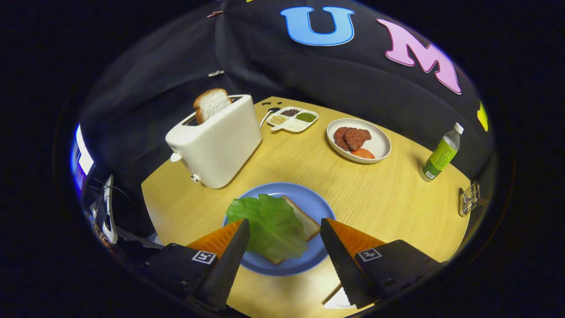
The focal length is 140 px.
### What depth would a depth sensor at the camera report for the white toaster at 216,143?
251 mm

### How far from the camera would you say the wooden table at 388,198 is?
257 mm

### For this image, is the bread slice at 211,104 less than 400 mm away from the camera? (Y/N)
Y

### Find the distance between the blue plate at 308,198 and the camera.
262 mm

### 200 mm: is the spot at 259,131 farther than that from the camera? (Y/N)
Y

